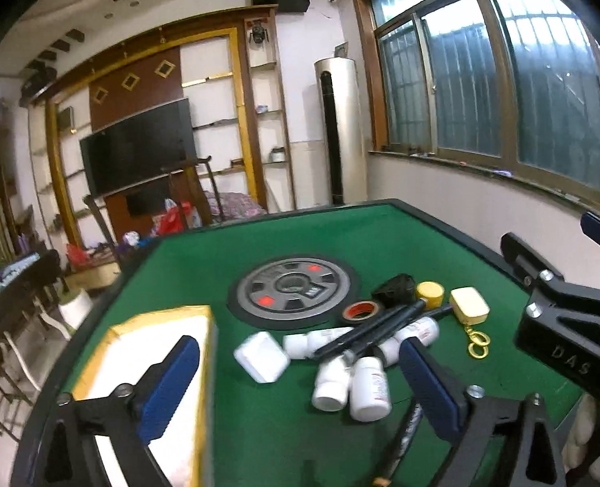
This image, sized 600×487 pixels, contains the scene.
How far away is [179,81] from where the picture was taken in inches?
68.61

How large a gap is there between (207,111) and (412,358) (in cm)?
241.9

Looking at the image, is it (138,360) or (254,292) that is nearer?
(138,360)

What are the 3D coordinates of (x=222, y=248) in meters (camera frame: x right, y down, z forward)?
(-0.194, 0.011, 0.607)

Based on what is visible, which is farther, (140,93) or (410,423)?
(140,93)

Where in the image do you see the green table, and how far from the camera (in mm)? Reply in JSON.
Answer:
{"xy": [263, 238], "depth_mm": 642}

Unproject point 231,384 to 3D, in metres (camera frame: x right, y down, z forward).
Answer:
(-0.078, 0.155, 0.239)

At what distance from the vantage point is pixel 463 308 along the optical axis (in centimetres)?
27.7

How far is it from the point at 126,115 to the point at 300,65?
5.522ft

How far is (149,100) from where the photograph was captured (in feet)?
5.640

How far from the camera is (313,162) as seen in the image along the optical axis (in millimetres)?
2307

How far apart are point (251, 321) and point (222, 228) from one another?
18.80 inches

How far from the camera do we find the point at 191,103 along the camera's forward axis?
74.12 inches

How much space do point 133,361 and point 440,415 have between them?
0.334 metres

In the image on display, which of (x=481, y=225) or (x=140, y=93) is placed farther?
(x=140, y=93)

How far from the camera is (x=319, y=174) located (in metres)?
2.345

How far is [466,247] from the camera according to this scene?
0.469 meters

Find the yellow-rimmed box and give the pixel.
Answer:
(161,351)

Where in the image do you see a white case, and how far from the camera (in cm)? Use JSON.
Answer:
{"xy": [263, 355], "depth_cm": 23.2}

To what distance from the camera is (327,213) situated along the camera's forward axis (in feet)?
2.564
